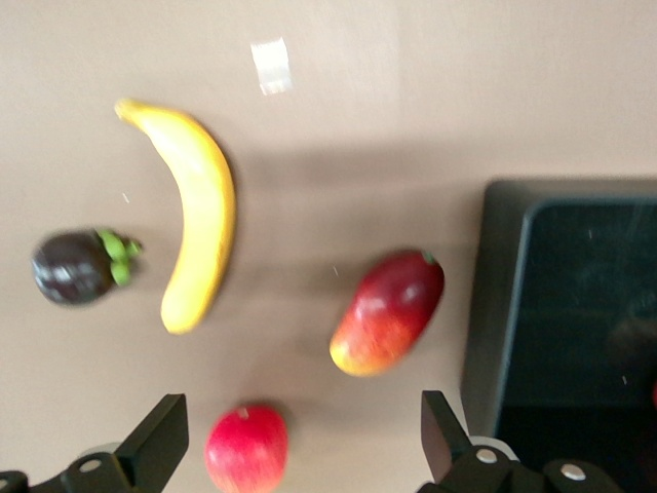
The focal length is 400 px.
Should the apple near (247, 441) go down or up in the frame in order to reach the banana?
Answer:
up
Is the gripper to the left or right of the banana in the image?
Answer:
right
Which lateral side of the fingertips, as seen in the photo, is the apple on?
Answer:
left
